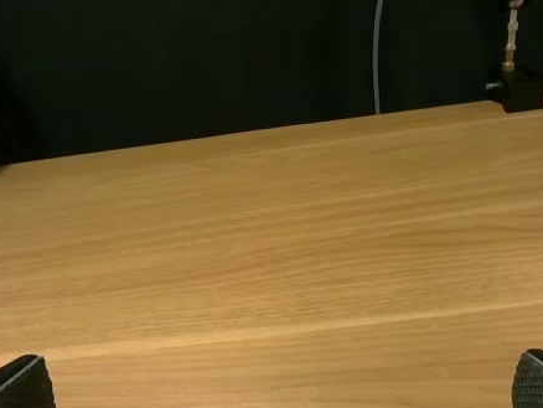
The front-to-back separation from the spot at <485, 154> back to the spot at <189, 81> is 19 cm.
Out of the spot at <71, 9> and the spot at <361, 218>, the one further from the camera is the spot at <71, 9>.
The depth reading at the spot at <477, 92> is 68 cm.
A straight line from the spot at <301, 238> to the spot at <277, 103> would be 33 cm long.
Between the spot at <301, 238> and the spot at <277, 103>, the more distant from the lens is the spot at <277, 103>.
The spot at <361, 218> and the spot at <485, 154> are 16 cm apart.
